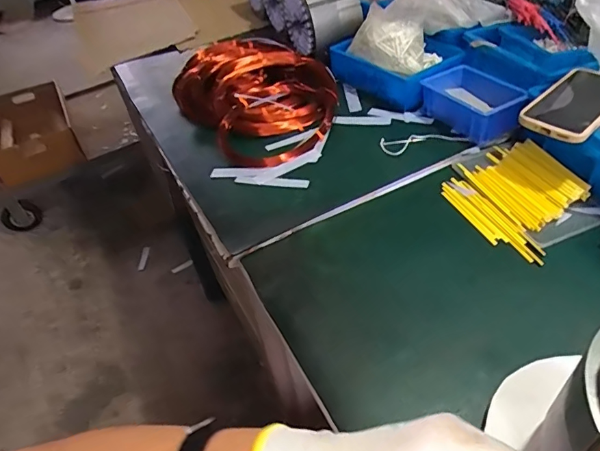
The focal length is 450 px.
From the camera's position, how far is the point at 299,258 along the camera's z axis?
1.777ft

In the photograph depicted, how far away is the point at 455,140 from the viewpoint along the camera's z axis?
2.213ft

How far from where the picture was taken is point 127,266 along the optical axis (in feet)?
5.318

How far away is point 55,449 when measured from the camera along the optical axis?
1.050 ft

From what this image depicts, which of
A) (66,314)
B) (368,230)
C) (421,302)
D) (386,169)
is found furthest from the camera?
(66,314)

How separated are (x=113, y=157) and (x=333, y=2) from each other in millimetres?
1293

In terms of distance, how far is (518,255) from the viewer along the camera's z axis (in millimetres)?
512

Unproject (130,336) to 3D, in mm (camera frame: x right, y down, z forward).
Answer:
(-529, 345, 1425)

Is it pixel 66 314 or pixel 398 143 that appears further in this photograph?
pixel 66 314

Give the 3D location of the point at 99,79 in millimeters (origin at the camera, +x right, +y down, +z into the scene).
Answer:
(-998, -726, 2284)

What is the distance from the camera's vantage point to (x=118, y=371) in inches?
55.04

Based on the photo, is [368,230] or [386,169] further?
[386,169]

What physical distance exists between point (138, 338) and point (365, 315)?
1124 mm

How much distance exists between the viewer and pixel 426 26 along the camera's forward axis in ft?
2.542

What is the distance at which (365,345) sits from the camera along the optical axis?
0.457 metres

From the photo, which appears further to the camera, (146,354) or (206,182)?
(146,354)

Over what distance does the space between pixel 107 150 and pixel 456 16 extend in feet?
4.809

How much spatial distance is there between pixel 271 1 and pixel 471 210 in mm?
728

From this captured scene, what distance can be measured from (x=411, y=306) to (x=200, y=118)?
516 millimetres

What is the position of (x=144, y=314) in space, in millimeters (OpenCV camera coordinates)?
(-487, 281, 1434)

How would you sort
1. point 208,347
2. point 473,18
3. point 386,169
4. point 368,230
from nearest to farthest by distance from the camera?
point 368,230
point 386,169
point 473,18
point 208,347

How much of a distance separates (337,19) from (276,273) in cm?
54.0

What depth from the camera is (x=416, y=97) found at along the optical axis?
2.396 ft
